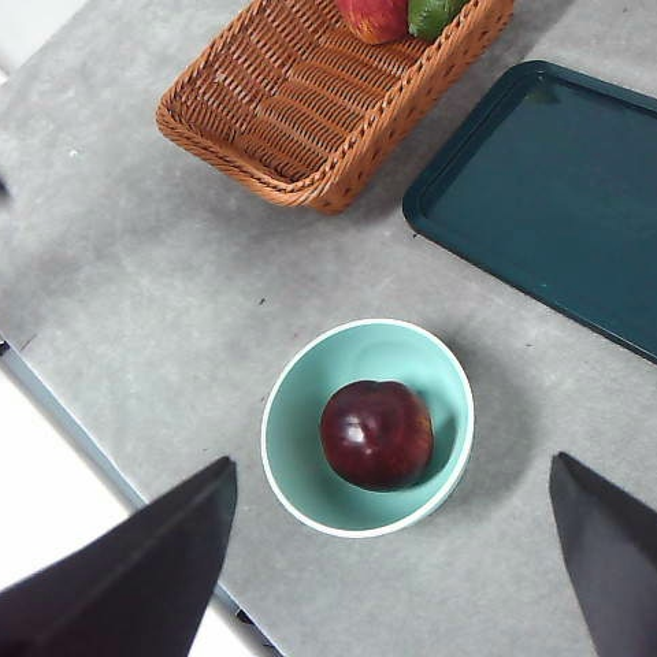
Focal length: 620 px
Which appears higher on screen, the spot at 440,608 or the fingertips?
The fingertips
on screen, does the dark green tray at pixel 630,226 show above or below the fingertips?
Above
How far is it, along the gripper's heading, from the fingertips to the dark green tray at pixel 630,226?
280 mm
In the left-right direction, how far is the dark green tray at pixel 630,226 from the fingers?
Right by 149 mm
